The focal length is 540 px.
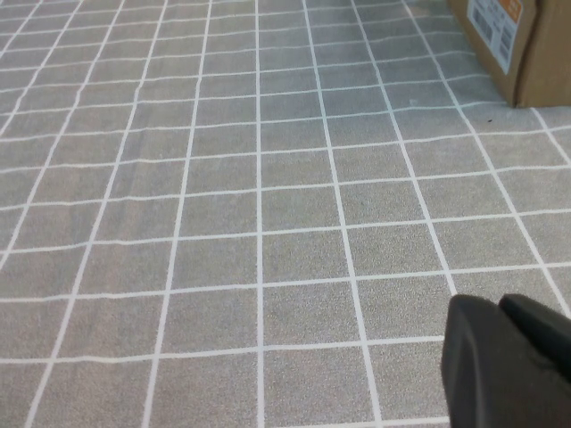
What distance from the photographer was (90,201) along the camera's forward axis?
0.346 m

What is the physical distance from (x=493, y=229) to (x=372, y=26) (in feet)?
0.909

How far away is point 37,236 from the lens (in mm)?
324

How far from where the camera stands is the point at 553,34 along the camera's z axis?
0.347m

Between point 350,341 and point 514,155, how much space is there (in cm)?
17.9

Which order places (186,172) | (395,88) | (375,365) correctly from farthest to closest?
1. (395,88)
2. (186,172)
3. (375,365)

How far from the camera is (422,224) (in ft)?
1.014

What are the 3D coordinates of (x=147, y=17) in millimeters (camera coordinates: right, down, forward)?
(-138, -214, 558)

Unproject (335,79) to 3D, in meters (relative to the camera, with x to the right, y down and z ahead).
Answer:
(0.042, -0.118, 0.437)

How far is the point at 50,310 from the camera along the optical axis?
11.09 inches

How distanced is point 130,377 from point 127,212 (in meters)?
0.119

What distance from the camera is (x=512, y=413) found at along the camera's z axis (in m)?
0.067

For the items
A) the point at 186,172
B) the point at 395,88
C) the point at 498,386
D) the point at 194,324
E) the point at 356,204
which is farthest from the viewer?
the point at 395,88

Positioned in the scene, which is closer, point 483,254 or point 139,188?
point 483,254

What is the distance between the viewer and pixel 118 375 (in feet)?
0.821

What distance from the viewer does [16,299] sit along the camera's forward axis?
28.9 centimetres

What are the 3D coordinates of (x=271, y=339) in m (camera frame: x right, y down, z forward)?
(-0.005, 0.054, 0.259)

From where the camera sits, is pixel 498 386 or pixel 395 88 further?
pixel 395 88

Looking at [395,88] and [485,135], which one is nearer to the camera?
[485,135]

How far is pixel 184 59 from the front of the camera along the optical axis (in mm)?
484

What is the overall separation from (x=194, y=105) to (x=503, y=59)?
0.231 metres

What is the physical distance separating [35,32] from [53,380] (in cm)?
42.5

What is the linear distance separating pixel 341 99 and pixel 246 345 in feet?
0.750
